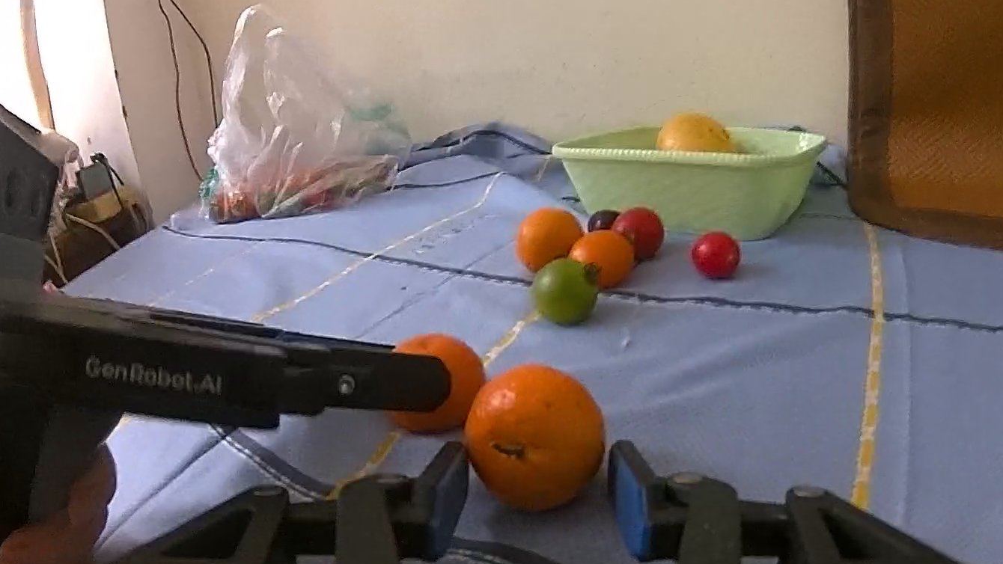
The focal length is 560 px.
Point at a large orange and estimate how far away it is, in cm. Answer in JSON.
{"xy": [549, 233], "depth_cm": 29.3}
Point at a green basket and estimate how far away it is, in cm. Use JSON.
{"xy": [744, 195], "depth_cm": 30.6}
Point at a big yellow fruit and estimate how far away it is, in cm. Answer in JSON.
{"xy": [690, 131], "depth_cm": 41.0}
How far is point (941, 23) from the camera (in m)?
0.31
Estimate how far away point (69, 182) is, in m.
0.68
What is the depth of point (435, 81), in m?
0.59
